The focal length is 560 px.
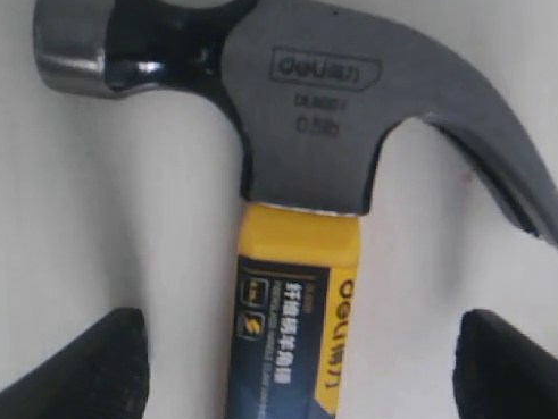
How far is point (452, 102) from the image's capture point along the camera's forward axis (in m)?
0.11

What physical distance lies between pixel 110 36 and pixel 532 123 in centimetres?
8.6

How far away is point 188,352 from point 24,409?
0.147 feet

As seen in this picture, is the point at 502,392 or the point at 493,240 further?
the point at 493,240

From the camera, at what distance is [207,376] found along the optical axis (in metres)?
0.12

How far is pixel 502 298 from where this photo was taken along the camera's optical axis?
12.3cm

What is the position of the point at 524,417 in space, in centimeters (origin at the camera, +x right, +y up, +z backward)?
(3.9, -3.3, -8.9)

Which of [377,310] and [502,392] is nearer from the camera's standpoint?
[502,392]

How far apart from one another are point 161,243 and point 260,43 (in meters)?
0.04

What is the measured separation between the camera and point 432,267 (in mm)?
121

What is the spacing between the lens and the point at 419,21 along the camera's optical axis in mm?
112

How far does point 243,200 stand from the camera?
0.378 ft

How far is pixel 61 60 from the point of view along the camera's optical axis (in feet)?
0.34

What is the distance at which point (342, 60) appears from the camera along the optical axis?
0.10 metres

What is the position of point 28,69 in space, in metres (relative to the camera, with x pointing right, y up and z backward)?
(-0.048, 0.027, -0.111)

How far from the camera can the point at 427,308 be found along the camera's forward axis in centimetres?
12.3

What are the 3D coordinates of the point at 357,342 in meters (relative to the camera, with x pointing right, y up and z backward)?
(0.017, -0.029, -0.123)

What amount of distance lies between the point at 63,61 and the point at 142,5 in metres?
0.02

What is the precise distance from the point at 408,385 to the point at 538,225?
1.77 inches

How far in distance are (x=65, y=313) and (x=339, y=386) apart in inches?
2.31
